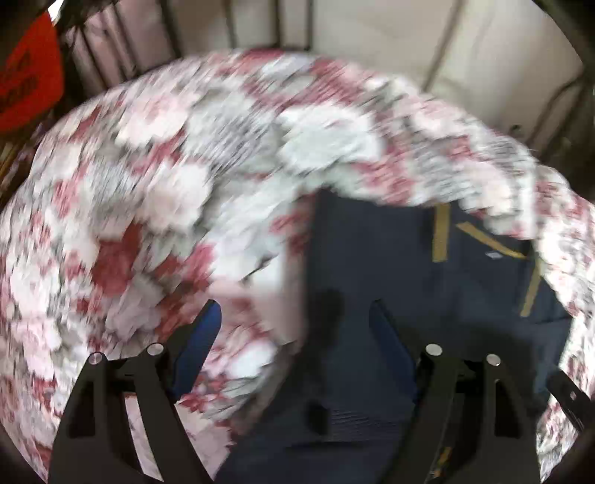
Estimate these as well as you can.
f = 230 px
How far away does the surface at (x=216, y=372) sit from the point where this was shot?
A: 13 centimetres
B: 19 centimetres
A: 13 centimetres
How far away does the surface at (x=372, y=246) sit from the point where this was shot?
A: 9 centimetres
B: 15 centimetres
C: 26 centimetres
B: 15 centimetres
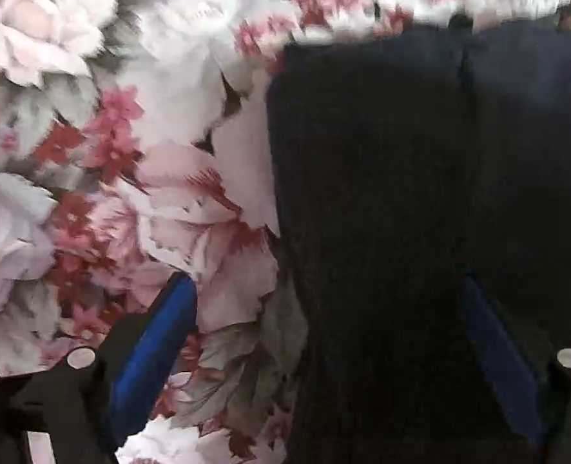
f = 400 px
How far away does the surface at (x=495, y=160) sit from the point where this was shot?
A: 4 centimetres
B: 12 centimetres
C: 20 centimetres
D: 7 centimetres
B: 12 centimetres
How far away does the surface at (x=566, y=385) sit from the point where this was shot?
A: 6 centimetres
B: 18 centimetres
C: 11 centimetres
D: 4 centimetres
A: 6 centimetres
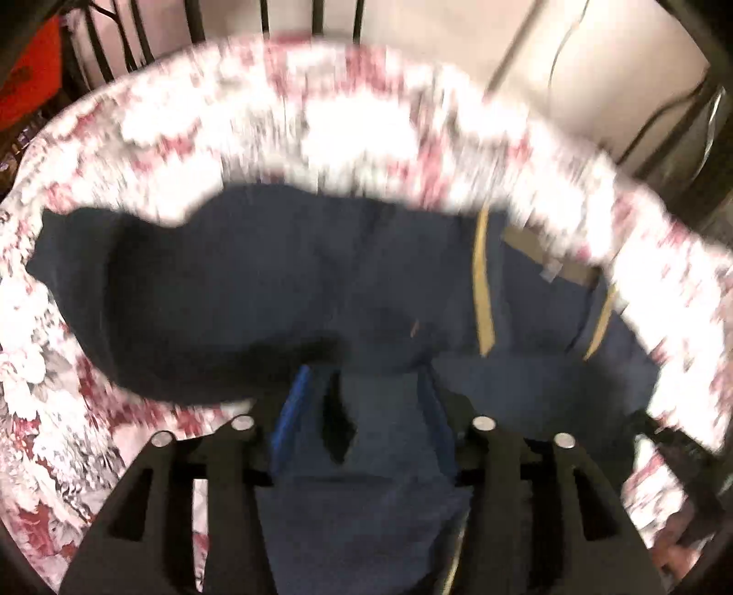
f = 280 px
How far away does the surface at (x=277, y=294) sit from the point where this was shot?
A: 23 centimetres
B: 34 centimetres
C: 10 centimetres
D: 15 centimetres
D: 15 centimetres
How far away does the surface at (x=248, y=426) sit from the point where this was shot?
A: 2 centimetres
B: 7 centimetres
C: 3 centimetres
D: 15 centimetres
B: 7 centimetres
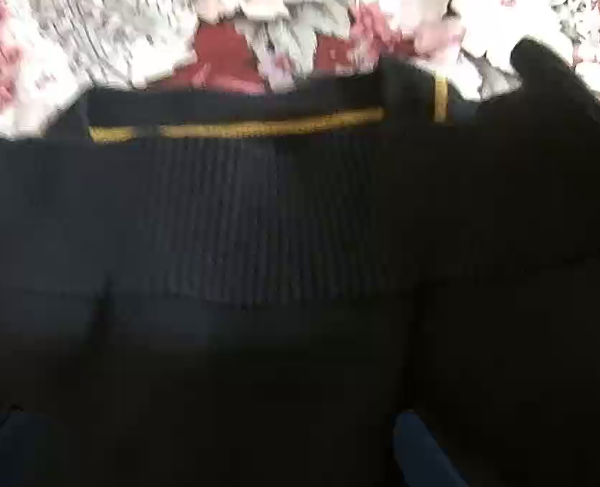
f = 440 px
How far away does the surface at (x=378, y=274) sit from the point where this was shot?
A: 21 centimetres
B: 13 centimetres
B: 13 centimetres
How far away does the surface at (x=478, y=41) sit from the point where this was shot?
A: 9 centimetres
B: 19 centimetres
B: 19 centimetres
